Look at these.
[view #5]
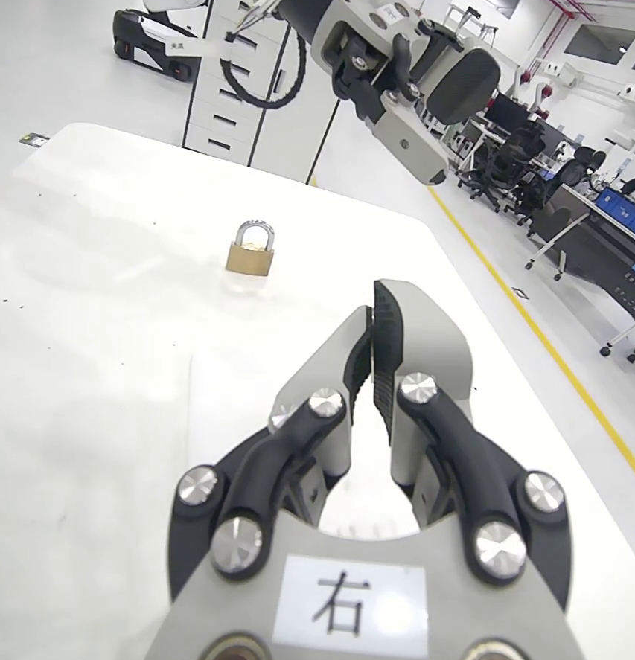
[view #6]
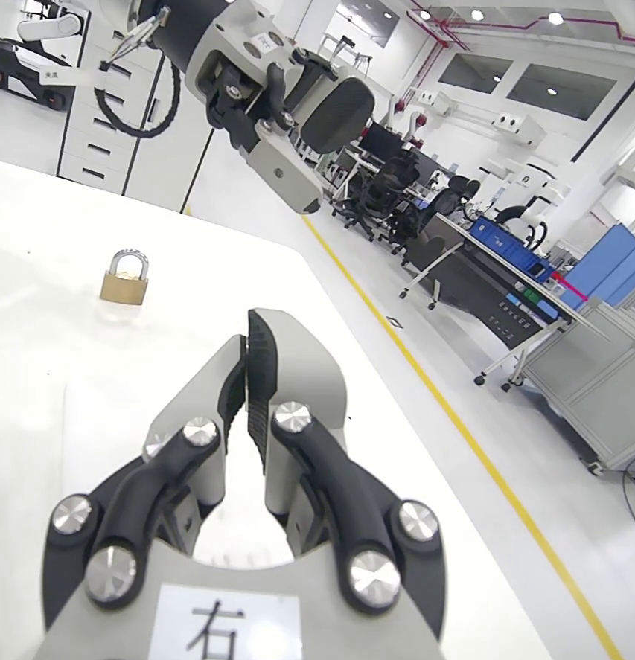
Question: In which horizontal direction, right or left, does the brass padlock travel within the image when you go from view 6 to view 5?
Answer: right

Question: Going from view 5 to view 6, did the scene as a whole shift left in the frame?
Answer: yes

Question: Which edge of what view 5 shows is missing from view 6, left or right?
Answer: left

